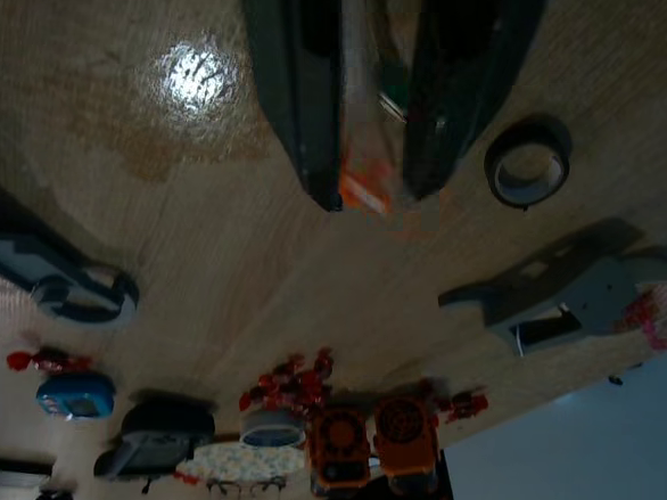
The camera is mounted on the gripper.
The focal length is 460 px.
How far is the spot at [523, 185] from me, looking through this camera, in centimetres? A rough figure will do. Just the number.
24
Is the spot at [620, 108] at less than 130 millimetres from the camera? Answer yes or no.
no
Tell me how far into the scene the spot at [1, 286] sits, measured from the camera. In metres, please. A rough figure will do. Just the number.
0.28
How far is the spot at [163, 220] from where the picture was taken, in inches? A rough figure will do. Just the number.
10
